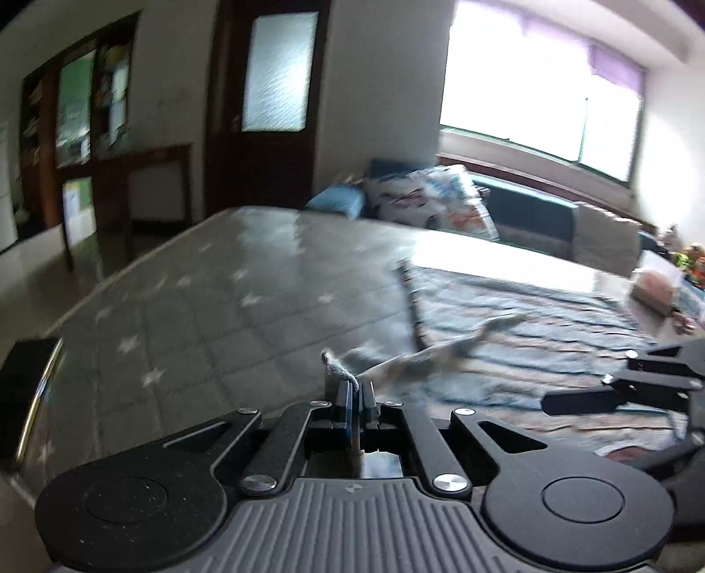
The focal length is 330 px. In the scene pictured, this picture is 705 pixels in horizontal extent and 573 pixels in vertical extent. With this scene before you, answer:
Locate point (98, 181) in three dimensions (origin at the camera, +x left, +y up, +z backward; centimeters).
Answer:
(230.7, 114.1, -208.2)

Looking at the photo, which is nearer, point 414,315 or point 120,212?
point 414,315

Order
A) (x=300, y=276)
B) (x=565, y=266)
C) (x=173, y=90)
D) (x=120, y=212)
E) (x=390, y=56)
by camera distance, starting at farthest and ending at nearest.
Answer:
1. (x=120, y=212)
2. (x=173, y=90)
3. (x=390, y=56)
4. (x=565, y=266)
5. (x=300, y=276)

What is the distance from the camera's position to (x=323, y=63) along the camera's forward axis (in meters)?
1.665

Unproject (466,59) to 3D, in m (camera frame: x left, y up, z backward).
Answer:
(-0.942, 2.132, -2.065)

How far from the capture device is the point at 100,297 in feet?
1.056

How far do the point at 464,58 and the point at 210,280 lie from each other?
9.548 ft

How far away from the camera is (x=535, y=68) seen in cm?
196.5

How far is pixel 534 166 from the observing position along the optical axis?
2293 mm

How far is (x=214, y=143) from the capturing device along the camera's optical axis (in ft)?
6.806

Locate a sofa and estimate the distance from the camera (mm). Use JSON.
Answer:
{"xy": [550, 216], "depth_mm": 1783}

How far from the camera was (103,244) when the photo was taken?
7.150ft

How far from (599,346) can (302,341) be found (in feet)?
1.245

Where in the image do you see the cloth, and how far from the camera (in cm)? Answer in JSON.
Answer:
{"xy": [506, 352], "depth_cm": 31.9}

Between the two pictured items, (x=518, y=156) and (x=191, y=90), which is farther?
(x=518, y=156)

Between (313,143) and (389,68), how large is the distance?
71.4 cm

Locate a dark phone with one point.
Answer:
(26, 388)

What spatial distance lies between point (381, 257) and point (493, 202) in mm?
1644

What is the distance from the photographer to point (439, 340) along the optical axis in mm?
326

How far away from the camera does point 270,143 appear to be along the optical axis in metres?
2.118
